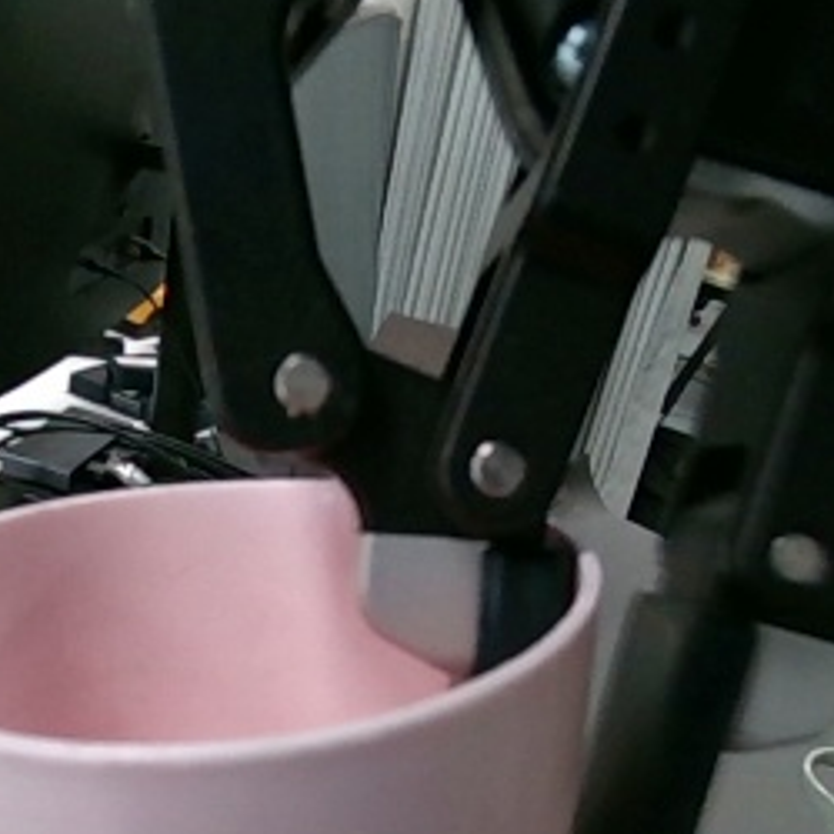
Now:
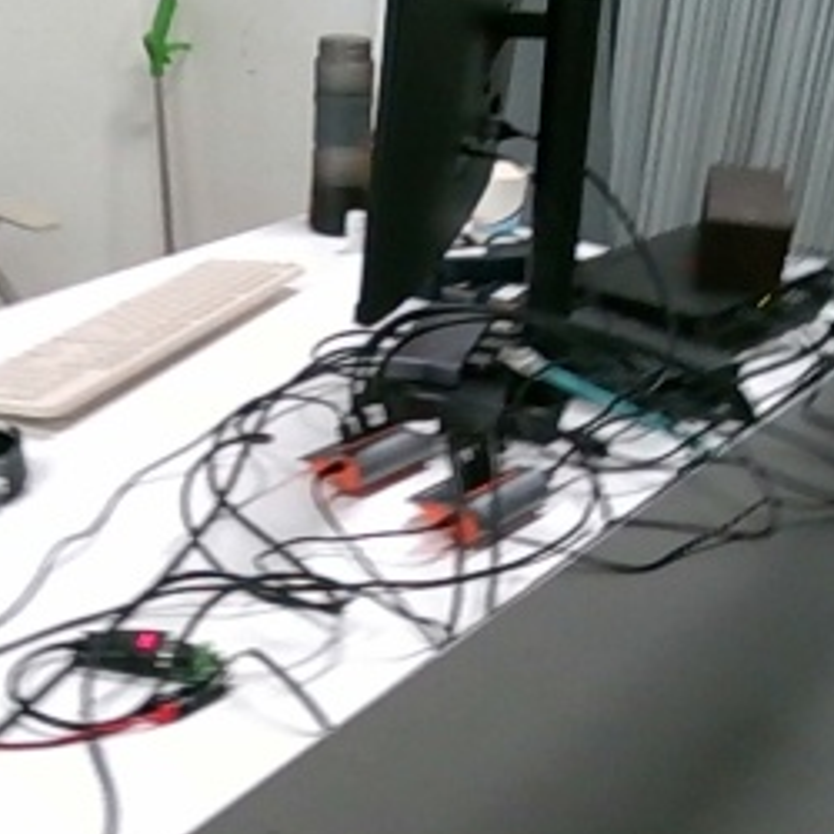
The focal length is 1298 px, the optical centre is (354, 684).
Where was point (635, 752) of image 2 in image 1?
out of view
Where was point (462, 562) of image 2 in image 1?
out of view
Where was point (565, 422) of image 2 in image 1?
hidden
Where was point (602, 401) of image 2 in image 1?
hidden
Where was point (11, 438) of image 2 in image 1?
out of view
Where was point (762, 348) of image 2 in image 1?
hidden
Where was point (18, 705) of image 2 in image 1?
out of view
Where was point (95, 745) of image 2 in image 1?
out of view
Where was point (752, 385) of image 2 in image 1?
hidden
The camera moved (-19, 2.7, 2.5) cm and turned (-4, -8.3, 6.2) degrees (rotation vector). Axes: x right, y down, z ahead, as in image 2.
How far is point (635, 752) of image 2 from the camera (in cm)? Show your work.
Same point in image 1: out of view, so can't triangulate
Depth by eye ≈ 73.3 cm
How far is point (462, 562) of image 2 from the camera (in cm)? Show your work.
Same point in image 1: out of view, so can't triangulate
Depth by eye ≈ 90.4 cm
